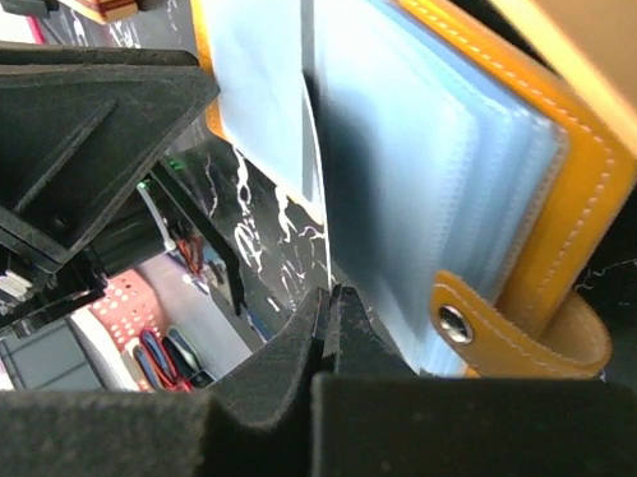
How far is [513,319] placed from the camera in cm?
11.4

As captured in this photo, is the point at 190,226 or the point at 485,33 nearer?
the point at 485,33

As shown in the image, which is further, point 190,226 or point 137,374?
point 137,374

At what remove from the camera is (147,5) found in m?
0.257

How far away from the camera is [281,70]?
162 mm

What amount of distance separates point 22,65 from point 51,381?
8.377 ft

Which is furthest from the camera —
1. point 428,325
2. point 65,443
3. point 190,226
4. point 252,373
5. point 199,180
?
point 190,226

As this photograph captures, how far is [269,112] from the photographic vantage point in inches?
7.08

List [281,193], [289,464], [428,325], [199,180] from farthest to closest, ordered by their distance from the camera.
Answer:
[199,180] > [281,193] > [428,325] > [289,464]

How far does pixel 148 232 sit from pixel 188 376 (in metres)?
0.381

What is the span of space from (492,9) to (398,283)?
0.226 feet

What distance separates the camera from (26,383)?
95.38 inches

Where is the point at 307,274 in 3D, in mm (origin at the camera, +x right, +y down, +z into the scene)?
(-5, 16, 249)

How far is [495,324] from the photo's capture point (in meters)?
0.104

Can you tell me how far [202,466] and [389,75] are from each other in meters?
0.093

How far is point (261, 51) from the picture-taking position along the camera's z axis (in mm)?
167

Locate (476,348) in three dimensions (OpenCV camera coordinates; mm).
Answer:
(32, 22, 109)

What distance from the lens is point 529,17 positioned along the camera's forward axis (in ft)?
0.150

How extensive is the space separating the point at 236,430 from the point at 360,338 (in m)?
0.061

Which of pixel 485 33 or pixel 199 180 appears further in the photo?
pixel 199 180

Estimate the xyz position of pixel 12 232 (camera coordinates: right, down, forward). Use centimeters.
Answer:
(-9.8, -0.2, 18.4)

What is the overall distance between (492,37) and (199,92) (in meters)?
0.131

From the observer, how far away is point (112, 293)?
2.488ft
